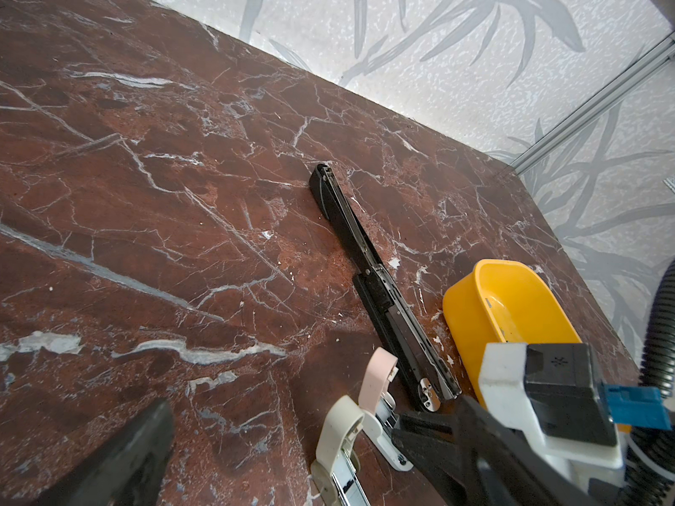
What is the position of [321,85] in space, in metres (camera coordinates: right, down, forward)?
(-0.031, -0.288, 0.519)

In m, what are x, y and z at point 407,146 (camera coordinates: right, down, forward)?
(0.134, -0.196, 0.574)

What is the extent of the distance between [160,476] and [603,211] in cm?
95.9

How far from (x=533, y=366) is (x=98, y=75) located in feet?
1.44

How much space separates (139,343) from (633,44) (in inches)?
40.10

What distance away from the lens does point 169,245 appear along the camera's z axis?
23.6 cm

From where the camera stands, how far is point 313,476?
0.21 metres

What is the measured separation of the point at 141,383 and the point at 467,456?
19.8 centimetres

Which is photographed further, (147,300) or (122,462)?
(147,300)

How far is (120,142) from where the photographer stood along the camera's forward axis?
0.26 metres

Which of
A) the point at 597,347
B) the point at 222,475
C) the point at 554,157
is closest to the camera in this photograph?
the point at 222,475

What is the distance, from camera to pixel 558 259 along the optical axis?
673 millimetres

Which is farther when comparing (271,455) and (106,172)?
(106,172)

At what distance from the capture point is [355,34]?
1.732 feet

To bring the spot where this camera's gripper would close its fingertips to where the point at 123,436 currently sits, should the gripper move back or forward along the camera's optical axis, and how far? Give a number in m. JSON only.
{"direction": "back", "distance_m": 0.023}

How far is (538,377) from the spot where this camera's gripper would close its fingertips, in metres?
0.11

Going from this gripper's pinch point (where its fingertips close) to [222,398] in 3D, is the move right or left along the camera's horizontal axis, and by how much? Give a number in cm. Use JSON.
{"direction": "left", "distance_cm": 7.6}

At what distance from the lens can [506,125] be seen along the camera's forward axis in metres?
0.78

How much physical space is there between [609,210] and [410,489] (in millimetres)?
802

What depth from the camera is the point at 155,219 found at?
0.786 ft

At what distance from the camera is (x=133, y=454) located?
2.77 inches

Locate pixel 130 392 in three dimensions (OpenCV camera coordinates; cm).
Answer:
(-13.8, 8.6, 17.7)

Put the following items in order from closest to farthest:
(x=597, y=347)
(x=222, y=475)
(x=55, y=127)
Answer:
(x=222, y=475)
(x=55, y=127)
(x=597, y=347)

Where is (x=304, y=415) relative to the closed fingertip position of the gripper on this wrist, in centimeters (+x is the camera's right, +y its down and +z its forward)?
(-1.8, 7.3, 13.5)

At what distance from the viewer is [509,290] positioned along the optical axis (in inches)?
17.00

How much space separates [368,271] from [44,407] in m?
0.27

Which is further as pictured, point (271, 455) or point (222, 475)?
point (271, 455)
